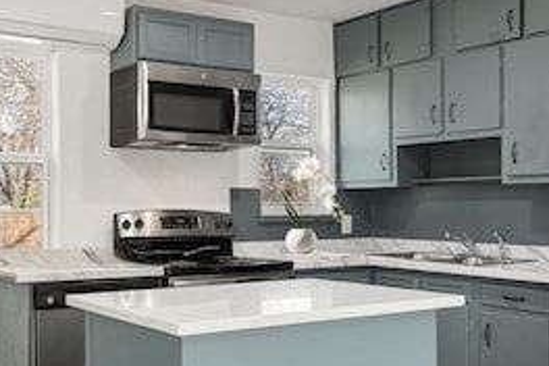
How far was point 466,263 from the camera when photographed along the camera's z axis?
4599 millimetres

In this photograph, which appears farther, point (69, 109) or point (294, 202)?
point (294, 202)

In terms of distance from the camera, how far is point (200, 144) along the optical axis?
178 inches

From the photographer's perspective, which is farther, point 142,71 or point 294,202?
point 294,202

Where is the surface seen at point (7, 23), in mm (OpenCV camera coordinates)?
(-1312, -780, 3928)

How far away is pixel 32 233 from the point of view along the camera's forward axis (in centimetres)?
429

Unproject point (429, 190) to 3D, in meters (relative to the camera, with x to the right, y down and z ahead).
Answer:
(0.97, 0.05, 5.23)

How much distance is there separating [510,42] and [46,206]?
2.60m

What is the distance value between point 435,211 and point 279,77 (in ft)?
4.27

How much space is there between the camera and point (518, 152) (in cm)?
431

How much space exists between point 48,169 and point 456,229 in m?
2.45

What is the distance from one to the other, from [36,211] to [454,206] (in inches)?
98.1

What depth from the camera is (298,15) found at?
209 inches

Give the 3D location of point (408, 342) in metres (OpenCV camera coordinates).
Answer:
(0.41, 0.49, 2.53)

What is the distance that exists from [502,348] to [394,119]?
1.62 meters

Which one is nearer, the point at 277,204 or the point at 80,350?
the point at 80,350

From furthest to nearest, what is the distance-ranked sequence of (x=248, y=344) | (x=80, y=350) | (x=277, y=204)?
(x=277, y=204) > (x=80, y=350) > (x=248, y=344)

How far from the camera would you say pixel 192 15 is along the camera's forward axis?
4479 mm

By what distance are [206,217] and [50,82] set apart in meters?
1.18

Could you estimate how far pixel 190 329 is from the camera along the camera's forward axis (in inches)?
75.8

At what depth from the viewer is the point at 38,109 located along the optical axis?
4.34 meters

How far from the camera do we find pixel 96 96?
14.6 ft

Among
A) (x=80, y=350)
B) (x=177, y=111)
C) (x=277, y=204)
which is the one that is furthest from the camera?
(x=277, y=204)
